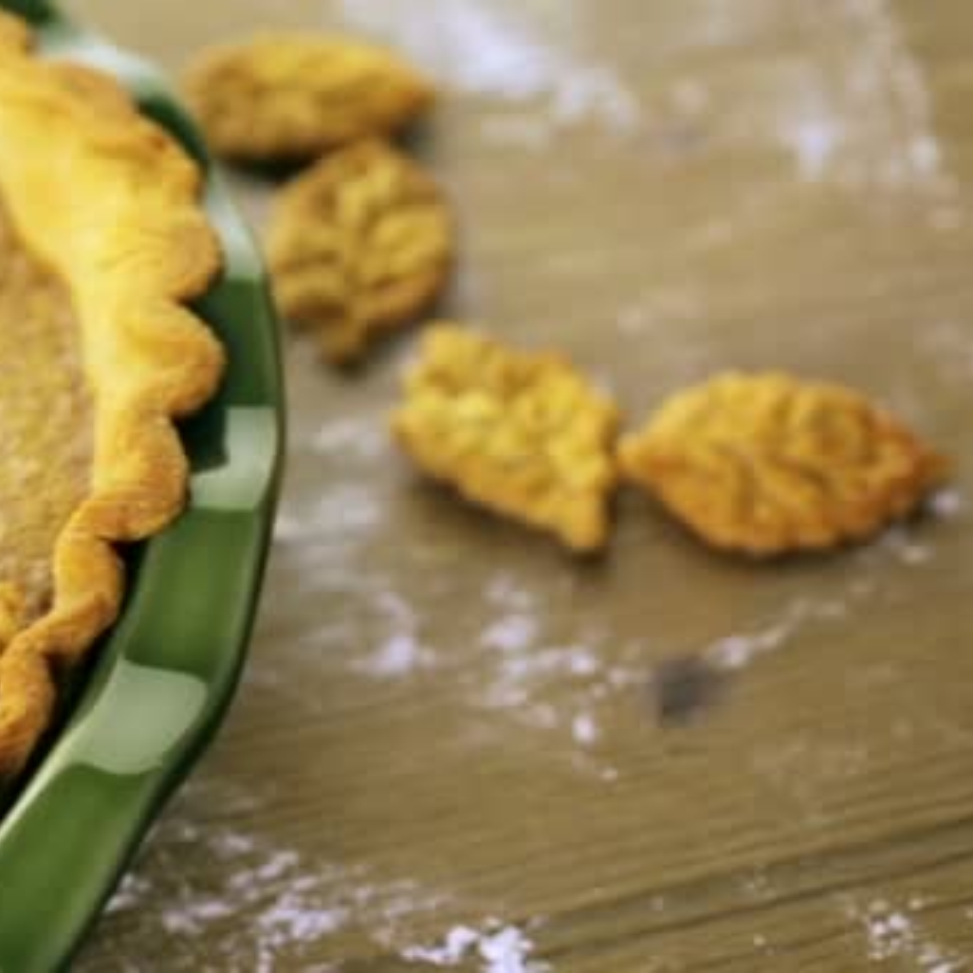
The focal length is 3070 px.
Q: Ignore everything else; how wide is the leaf-shaped pastry cutout at (780, 465)?
A: 3.2 cm
Q: Give an estimate of the overall length of the leaf-shaped pastry cutout at (780, 465).
A: 5.8 cm
